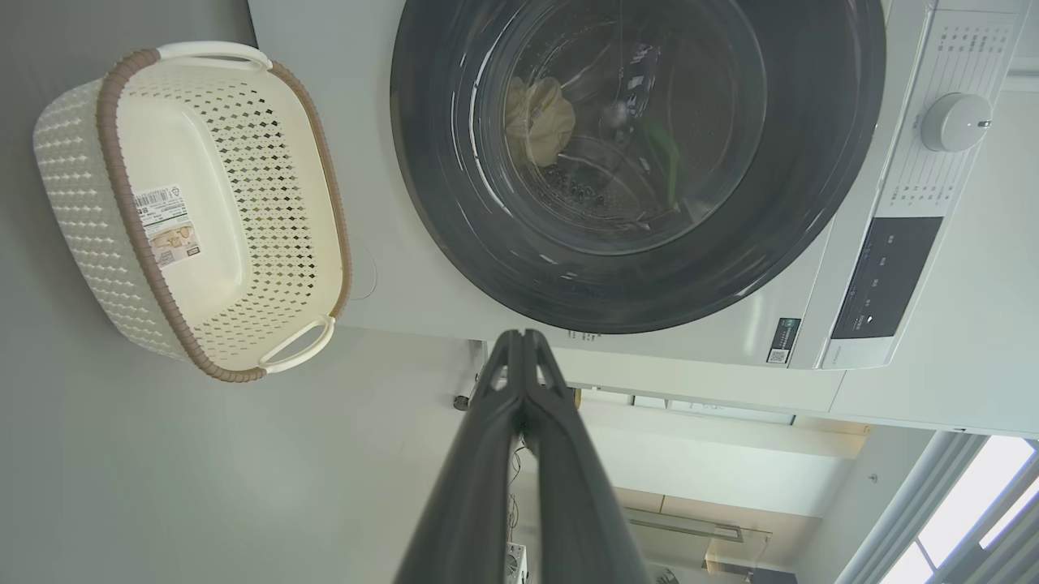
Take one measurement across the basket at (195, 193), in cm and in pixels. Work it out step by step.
Physical span ~ 27.3 cm
Opposite edges: (145, 50), (260, 376)
Span in pixels = sqrt((260 - 145)**2 + (376 - 50)**2) = 346 px
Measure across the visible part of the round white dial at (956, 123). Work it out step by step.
Physical span ~ 5.4 cm
Opposite edges: (956, 93), (956, 152)
Span in pixels = 152 - 93 = 59 px
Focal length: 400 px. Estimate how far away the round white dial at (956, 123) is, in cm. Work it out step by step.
Depth = focal length * physical span / span in pixels = 400 * 5.4 / 59 = 36.6 cm
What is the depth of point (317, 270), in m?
0.487
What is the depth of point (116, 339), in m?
0.357
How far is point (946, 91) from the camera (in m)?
0.345
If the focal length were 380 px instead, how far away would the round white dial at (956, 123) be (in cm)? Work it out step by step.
Depth = focal length * physical span / span in pixels = 380 * 5.4 / 59 = 34.8 cm
